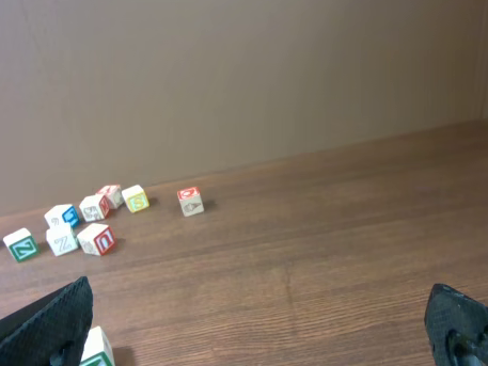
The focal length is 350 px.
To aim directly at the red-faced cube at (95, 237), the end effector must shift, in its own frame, down.
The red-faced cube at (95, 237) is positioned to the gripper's left.
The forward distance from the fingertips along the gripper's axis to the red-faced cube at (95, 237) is 30 cm.
